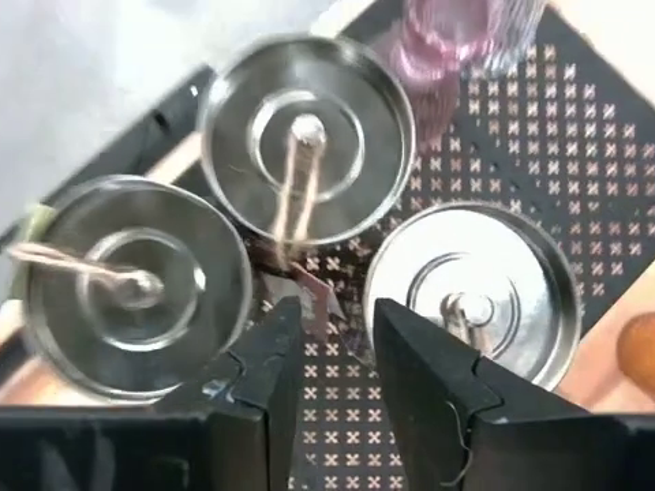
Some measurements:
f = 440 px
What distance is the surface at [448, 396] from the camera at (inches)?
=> 2.6 in
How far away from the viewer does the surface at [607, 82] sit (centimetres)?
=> 27.5 cm
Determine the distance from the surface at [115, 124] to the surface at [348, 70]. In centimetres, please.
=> 115.3 cm
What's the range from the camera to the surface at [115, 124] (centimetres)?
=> 112.9 cm
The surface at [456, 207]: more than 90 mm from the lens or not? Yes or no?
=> Yes
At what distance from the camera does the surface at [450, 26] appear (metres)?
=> 0.179 m
